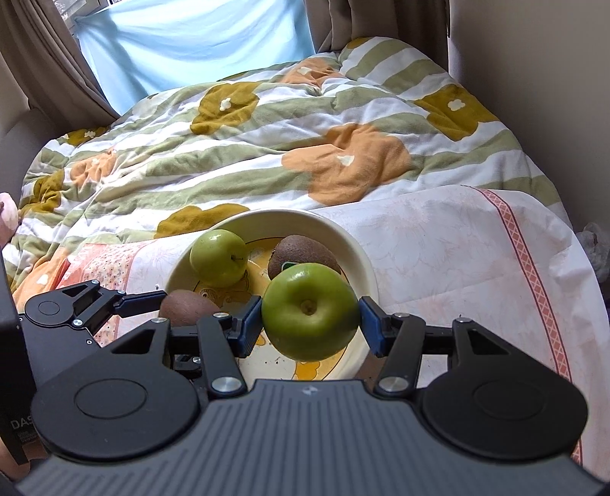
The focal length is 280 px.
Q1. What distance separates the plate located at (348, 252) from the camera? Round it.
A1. 10 in

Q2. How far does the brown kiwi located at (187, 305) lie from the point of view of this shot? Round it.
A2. 8 in

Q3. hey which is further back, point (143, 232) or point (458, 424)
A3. Point (143, 232)

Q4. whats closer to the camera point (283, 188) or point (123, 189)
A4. Point (283, 188)

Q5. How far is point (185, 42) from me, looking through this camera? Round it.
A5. 42 in

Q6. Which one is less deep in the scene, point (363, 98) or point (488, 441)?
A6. Point (488, 441)

